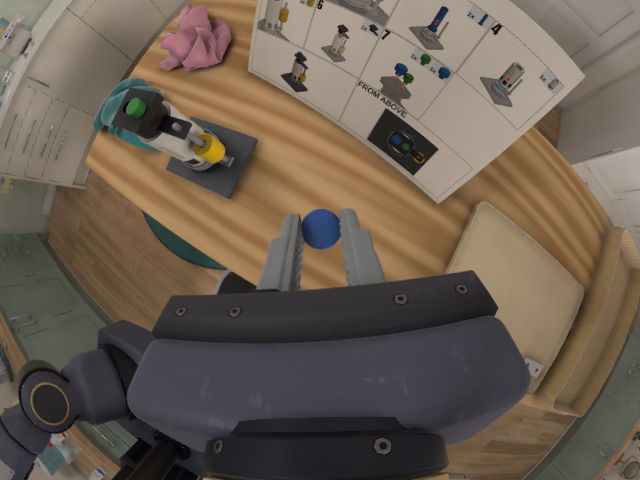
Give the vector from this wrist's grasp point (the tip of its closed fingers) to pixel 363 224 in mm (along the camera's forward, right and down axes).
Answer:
(224, 68, -14)

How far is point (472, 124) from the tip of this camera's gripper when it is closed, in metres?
0.25

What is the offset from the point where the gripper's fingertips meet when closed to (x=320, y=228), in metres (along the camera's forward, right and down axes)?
(-0.005, 0.000, 0.003)

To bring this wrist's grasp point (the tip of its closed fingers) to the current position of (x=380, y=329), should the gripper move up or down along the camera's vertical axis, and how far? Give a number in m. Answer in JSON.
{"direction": "down", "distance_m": 0.034}

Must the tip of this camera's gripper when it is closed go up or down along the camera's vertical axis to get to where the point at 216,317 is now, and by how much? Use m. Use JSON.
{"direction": "down", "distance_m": 0.034}

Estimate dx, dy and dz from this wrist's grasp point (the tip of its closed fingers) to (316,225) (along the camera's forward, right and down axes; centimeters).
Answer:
(-0.5, -0.3, 0.1)

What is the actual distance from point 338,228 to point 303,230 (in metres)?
0.02

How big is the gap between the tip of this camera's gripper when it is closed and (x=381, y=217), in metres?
0.24

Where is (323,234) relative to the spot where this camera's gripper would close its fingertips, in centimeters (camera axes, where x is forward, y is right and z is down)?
(-0.5, 0.2, 0.7)

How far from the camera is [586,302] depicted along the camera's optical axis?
352 mm

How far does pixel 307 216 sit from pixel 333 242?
23 millimetres

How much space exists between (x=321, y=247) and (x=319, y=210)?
2.3cm

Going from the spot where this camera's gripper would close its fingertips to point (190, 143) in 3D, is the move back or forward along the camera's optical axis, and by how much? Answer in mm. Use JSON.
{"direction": "forward", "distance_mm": 125}

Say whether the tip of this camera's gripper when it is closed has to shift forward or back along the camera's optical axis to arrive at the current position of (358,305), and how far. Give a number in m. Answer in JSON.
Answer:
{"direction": "back", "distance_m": 0.094}

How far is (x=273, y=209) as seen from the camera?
1.292 ft

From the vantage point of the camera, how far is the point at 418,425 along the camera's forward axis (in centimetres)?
3.9

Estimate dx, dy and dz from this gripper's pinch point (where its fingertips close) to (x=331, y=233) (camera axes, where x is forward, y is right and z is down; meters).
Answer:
(-0.006, 0.007, 0.006)

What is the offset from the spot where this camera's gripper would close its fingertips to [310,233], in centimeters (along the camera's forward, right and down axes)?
(-0.5, -0.7, 0.6)

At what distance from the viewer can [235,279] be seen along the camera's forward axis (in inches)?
37.86

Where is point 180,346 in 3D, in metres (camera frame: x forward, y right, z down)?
(0.060, -0.040, 0.031)
